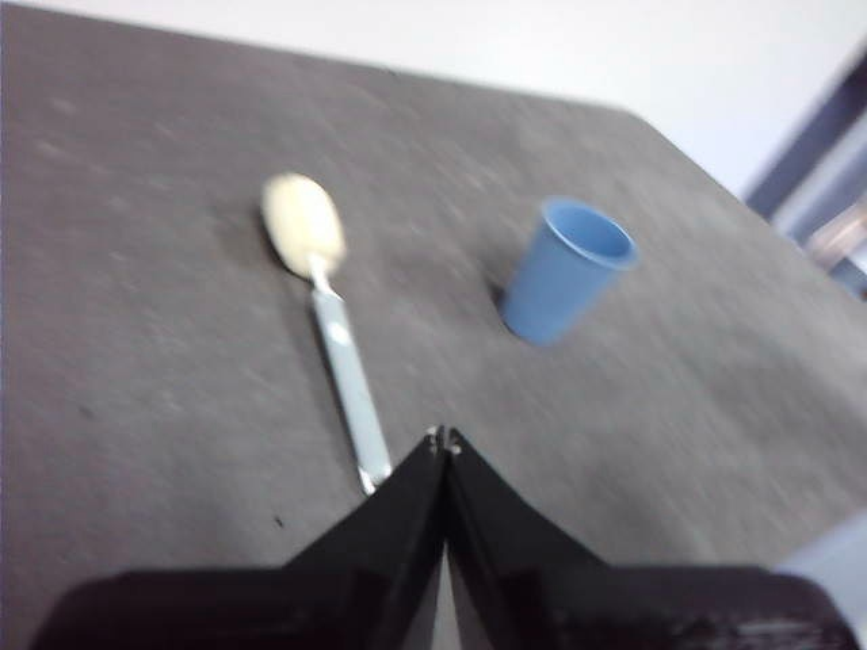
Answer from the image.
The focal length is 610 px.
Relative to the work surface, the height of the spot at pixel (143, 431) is 0 cm.
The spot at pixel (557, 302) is 5 cm above the work surface.
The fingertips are 22 cm off the work surface.
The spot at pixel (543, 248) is 9 cm above the work surface.
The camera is 32 cm above the work surface.
